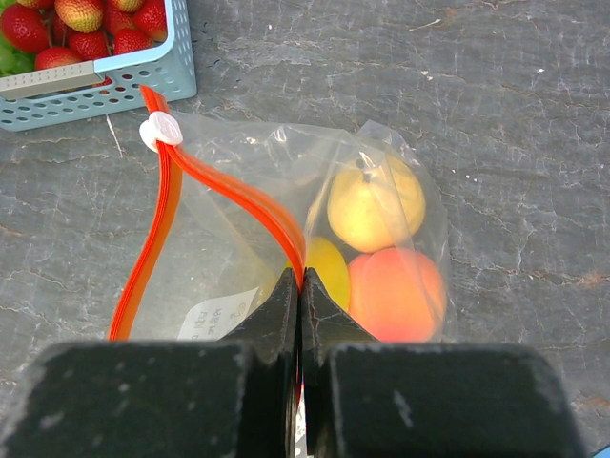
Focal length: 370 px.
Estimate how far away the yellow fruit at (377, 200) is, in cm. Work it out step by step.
Real span: about 7.8 cm
Opposite edges: (331, 224), (418, 181)
Apparent span = sqrt((418 - 331)^2 + (224 - 181)^2) = 97 px
Distance from the camera = focal length * real span / apparent span = 370 * 7.8 / 97 = 29.8 cm
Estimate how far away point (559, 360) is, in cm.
30.5
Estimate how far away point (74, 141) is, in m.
0.361
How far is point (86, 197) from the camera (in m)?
0.349
